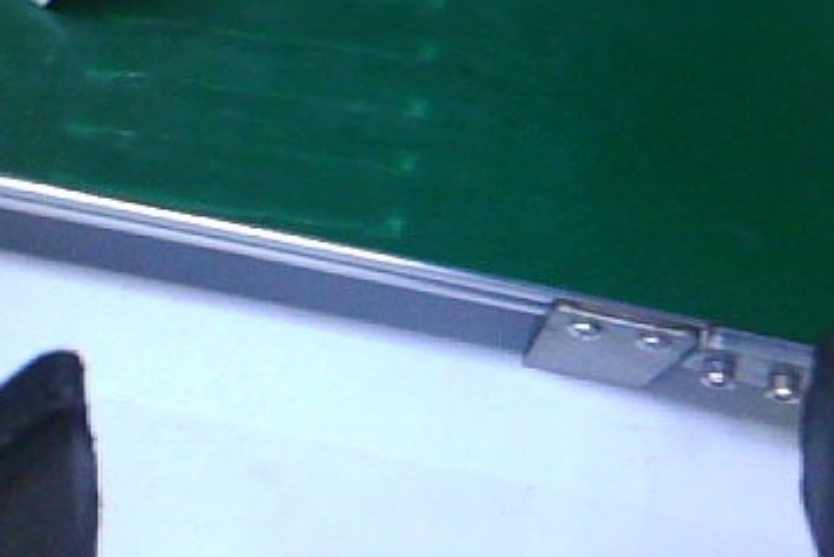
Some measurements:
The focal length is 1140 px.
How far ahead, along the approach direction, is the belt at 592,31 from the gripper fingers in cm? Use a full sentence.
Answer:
To be level with the belt at 592,31, the gripper must still advance 17 centimeters.
